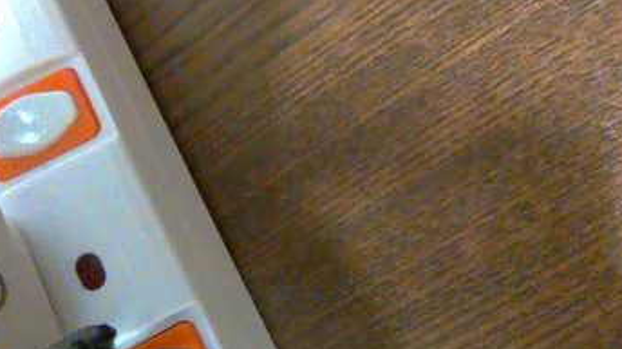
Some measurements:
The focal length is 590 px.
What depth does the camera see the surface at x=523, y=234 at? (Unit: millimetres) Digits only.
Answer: 106
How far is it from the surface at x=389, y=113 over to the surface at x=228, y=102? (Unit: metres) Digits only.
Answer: 0.035
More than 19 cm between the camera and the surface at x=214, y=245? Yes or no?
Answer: no
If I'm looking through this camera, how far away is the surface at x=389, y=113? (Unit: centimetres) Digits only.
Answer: 11.8
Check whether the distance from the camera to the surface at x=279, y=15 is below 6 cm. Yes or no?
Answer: no
